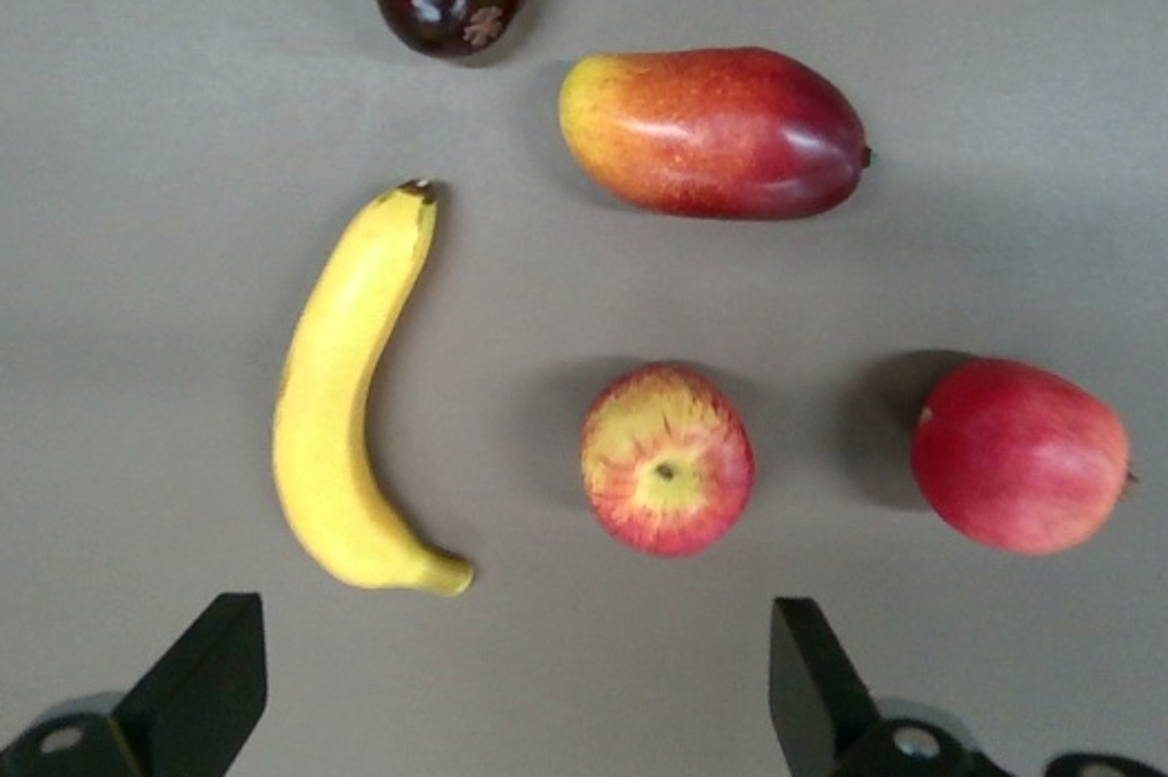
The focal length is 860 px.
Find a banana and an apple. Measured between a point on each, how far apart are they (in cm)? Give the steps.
Banana: at (354, 400), depth ≈ 36.9 cm
Apple: at (667, 460), depth ≈ 33.7 cm
Gap in the image plane ≈ 13.2 cm
Depth gap = 36.9 - 33.7 = 3.2 cm
Distance = √(gap in the image plane² + depth gap²) = √(13.2² + 3.2²) = 13.6 cm
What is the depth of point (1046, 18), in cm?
35.6
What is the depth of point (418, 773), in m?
0.442
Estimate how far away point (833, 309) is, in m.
0.385
